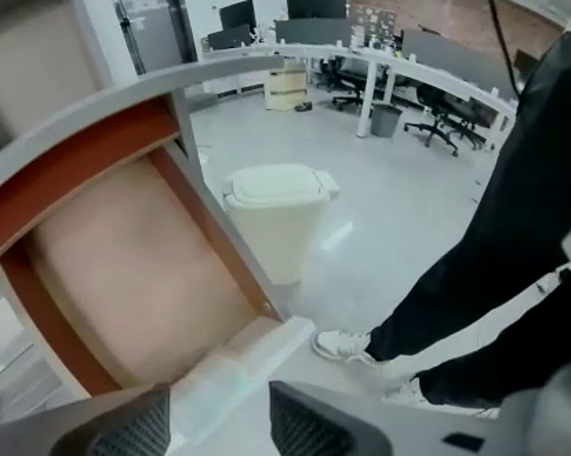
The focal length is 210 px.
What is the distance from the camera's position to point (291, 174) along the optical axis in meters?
0.559

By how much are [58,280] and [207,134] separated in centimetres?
186.5

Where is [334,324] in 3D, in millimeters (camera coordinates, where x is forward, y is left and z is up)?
(634, -169, -299)

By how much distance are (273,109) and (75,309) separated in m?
2.352

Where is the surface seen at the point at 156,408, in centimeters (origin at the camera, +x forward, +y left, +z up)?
(6.0, 5.6, -8.4)

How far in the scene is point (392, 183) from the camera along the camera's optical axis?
120.8 cm

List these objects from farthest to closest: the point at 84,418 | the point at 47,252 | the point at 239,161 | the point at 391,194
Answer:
the point at 239,161, the point at 391,194, the point at 47,252, the point at 84,418

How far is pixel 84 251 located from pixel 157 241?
85 mm

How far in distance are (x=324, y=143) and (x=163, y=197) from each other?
58.01 inches

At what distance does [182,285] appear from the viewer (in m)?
0.220

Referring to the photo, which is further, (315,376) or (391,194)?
(391,194)

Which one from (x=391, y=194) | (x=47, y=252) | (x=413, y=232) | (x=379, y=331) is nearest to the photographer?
(x=47, y=252)

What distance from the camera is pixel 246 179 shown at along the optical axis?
0.535 metres

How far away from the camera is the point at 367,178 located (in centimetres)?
122.3

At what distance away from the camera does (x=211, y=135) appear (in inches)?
66.35

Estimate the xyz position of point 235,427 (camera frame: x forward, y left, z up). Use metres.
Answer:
(0.377, 0.099, -0.519)

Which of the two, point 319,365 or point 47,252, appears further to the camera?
point 319,365

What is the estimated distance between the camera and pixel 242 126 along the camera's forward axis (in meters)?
1.813

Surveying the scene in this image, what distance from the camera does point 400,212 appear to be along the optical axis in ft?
3.400

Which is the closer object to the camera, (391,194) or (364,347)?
(364,347)

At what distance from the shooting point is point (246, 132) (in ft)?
5.515

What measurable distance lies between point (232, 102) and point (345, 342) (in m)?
2.825

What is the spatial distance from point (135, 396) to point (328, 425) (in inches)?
3.48
